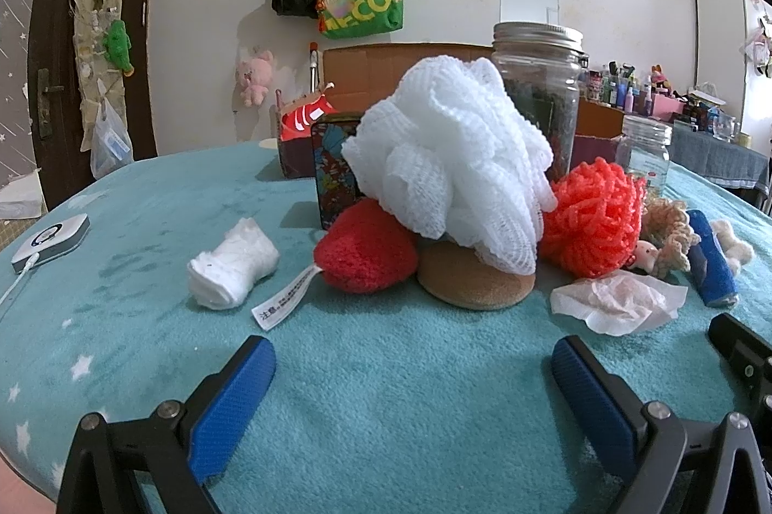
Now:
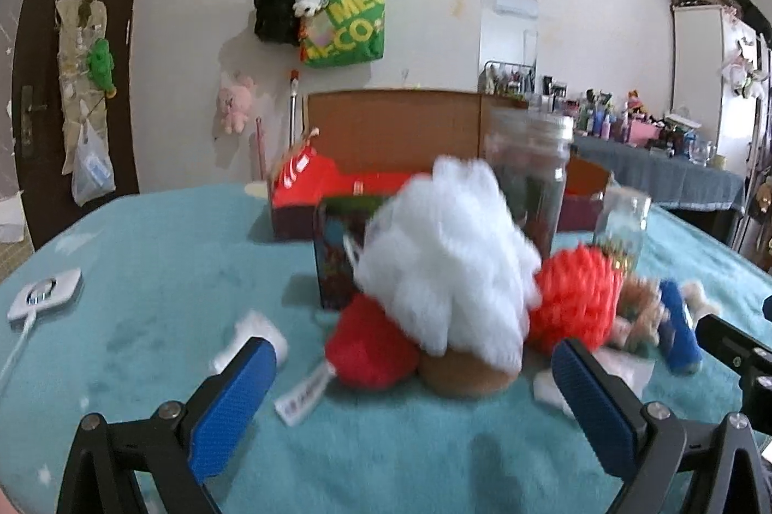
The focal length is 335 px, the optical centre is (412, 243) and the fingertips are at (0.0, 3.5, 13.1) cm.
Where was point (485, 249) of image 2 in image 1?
[484, 121]
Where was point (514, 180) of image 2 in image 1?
[522, 90]
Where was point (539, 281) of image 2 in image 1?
[553, 185]
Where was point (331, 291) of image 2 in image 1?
[331, 208]
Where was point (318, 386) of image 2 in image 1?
[300, 287]
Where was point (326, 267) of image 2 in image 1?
[325, 180]
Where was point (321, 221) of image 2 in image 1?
[321, 131]
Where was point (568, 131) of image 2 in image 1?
[578, 44]
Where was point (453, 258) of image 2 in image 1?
[448, 127]
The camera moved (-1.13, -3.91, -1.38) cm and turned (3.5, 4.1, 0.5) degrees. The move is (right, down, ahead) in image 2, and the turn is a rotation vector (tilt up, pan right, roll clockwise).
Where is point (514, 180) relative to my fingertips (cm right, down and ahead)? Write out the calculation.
In image 1: (522, 90)
Lens distortion: too large to triangulate
Depth ≈ 18.9 cm
Right of the camera ≈ 6.0 cm
Down from the camera ≈ -3.7 cm
From the fingertips = (right, down, depth) − fingertips = (6.0, -3.7, 18.9) − (0.0, 3.5, 13.1) = (6.0, -7.2, 5.8) cm
Would closing now pinch that exact spot? no
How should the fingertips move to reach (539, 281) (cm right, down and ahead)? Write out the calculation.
In image 1: (553, 185)
Lens distortion: small
Without the rotation = (553, 185) rotated by (-3.5, -4.1, -0.5) degrees = (524, 206)
Parallax in y = 206 − 281 = -75 px
Pixels from centre = 206 − 243 = -37 px
Depth = (focal length × move down − pixels from centre × move ahead) / parallax = (335 × (-3.91) − (-37) × (-1.38)) / (-75) = (-1309.85 − 51.06) / (-75) = -1360.91 / (-75) = 18.1 cm
Right of the camera ≈ 7.2 cm
Down from the camera ≈ 2.1 cm
From the fingertips = (right, down, depth) − fingertips = (7.2, 2.1, 18.1) − (0.0, 3.5, 13.1) = (7.2, -1.4, 5.0) cm
Would closing now pinch that exact spot? no
